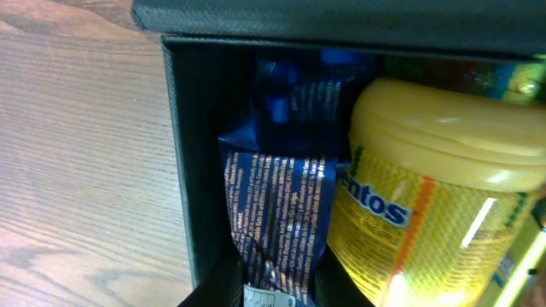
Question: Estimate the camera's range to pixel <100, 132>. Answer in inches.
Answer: Its depth is about 7.1 inches.

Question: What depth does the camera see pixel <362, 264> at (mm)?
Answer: Approximately 85 millimeters.

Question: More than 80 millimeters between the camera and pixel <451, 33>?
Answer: nope

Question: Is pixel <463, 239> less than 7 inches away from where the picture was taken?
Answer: yep

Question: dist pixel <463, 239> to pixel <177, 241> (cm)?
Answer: It comes to 18.8 centimeters.

